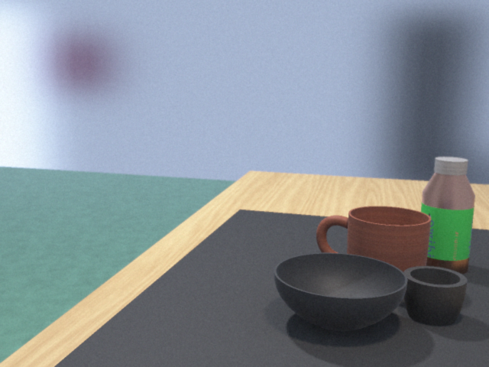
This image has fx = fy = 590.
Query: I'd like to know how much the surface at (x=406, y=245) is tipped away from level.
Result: about 89°
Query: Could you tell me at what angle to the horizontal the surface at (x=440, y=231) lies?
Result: about 90°
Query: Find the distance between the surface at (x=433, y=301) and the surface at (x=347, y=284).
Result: about 0.074 m
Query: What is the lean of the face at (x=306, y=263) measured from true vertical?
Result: about 11°
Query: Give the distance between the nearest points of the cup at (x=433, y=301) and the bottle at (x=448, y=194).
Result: about 0.082 m
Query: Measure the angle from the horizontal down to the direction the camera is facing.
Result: about 11°
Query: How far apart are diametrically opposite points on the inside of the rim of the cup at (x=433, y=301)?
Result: about 0.038 m
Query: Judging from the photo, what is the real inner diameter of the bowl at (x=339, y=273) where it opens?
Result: about 0.098 m
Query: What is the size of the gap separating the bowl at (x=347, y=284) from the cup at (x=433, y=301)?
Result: about 0.004 m
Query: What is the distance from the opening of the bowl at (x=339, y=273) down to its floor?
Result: about 0.034 m
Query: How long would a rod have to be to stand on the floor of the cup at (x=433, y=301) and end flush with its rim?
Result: about 0.031 m
